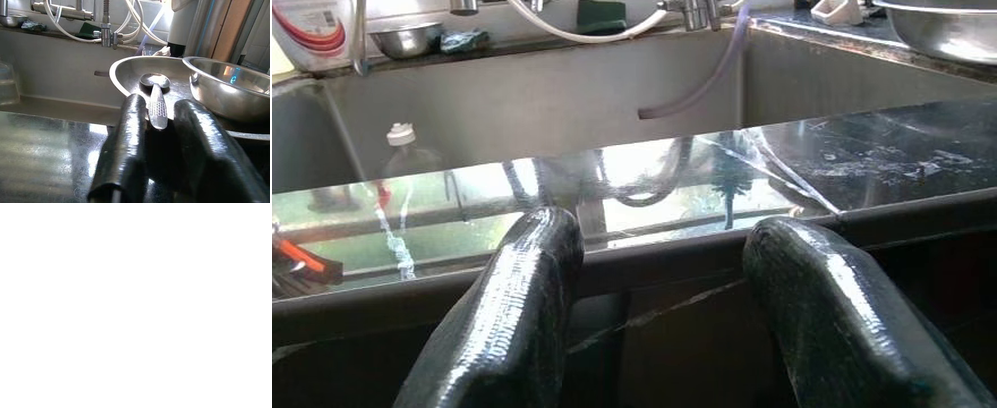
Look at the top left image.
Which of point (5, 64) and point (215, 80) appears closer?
point (215, 80)

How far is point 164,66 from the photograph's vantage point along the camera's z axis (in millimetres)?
258

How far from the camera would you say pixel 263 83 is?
7.93 inches

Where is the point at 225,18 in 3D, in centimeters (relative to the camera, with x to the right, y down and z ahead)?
(16.7, -14.6, 30.6)

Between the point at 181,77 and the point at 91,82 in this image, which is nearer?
the point at 181,77

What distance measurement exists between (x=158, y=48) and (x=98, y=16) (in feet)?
0.701

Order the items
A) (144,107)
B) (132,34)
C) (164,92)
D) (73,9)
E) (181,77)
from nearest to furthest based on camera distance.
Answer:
(144,107) < (164,92) < (181,77) < (132,34) < (73,9)

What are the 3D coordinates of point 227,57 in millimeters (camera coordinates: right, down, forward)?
(185, -82, 333)

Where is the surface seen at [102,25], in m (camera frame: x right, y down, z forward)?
(-0.074, -0.170, 0.393)

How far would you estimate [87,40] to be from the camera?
1.661 feet

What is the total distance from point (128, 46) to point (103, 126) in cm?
41.9

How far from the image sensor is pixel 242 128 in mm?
163

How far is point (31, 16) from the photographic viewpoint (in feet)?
1.776

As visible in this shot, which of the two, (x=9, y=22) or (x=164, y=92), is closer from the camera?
(x=164, y=92)

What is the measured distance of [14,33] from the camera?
1.700 feet

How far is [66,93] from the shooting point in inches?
23.85

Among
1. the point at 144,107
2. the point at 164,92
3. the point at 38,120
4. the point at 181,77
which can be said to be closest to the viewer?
the point at 144,107

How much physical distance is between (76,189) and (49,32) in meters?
0.545

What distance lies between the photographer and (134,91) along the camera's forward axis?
0.668ft

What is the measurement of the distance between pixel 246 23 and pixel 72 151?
1.175ft

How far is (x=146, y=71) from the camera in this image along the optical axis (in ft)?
0.792

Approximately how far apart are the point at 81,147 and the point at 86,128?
2.1 centimetres

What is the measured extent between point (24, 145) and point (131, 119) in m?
0.089
